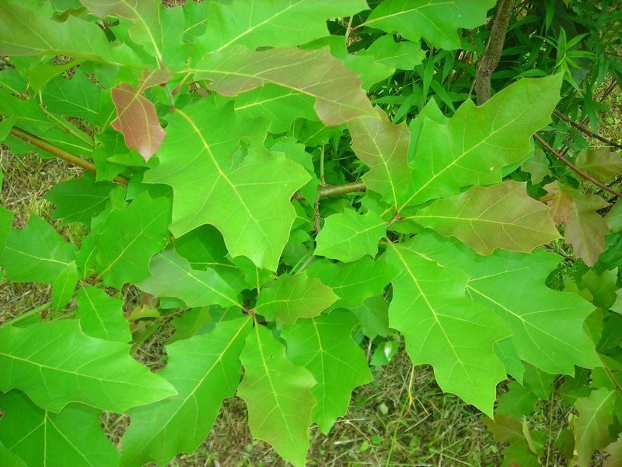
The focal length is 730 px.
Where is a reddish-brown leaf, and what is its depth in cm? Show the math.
Pixel: (138, 114)
Opposite edges: (143, 73), (145, 159)
Span in pixels = sqrt((145 - 143)^2 + (159 - 73)^2) = 86 px
Real span: about 5.8 cm
Depth = focal length * real span / span in pixels = 730 * 5.8 / 86 = 49.2 cm
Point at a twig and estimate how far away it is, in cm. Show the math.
Pixel: (61, 153)
Opposite edges: (11, 130), (127, 183)
Span in pixels = sqrt((127 - 11)^2 + (183 - 130)^2) = 128 px
Real span: about 11.5 cm
Depth = focal length * real span / span in pixels = 730 * 11.5 / 128 = 65.6 cm
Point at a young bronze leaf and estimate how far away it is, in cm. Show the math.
Pixel: (296, 78)
Opposite edges: (201, 59), (366, 96)
Span in pixels = sqrt((366 - 201)^2 + (96 - 59)^2) = 169 px
Real span: about 11.1 cm
Depth = focal length * real span / span in pixels = 730 * 11.1 / 169 = 47.9 cm
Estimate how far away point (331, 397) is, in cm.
62.7
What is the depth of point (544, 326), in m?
0.65
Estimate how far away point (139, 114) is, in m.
0.49
